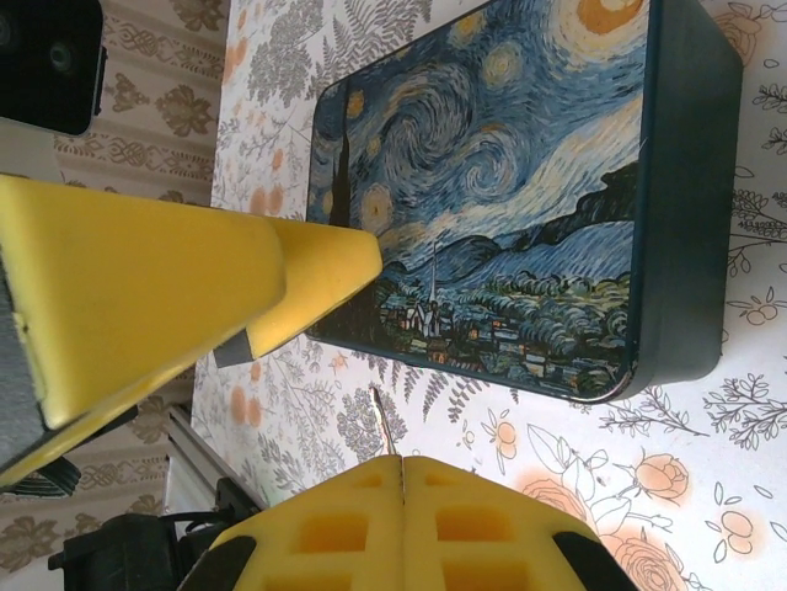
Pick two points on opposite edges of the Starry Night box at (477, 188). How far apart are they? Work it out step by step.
Real size: about 18.1 cm
Edge pixels: (310, 175), (730, 208)
Size in the image = sqrt((730 - 310)^2 + (208 - 175)^2) = 421 px
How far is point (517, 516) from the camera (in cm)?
6.8
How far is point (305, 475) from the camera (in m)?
0.38
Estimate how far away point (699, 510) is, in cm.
17.1
